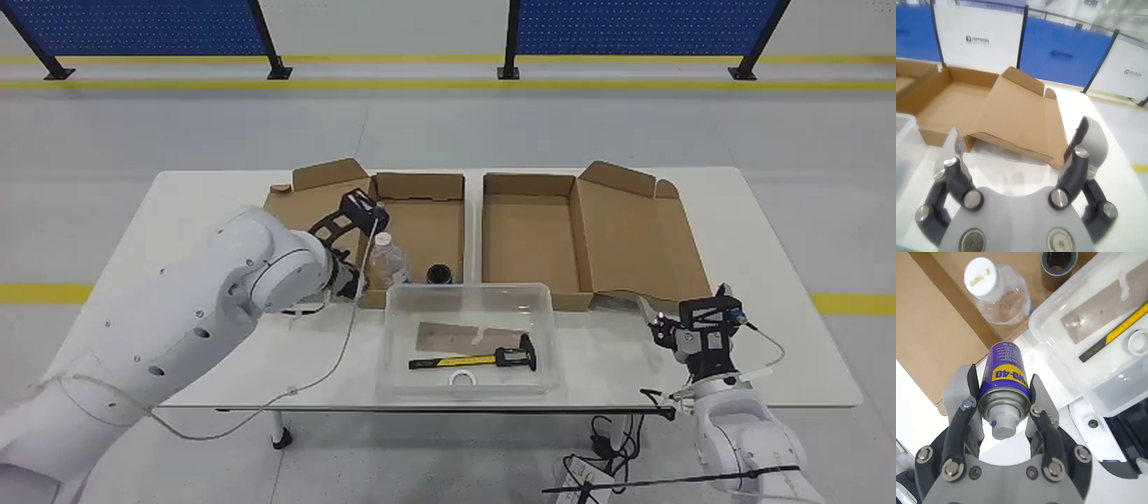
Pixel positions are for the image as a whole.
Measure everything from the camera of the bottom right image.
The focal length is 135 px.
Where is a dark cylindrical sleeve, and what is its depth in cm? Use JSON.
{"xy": [1058, 260], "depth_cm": 20.6}
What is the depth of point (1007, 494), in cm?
5.3
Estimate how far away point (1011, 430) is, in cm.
9.5
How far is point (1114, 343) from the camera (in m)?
0.25
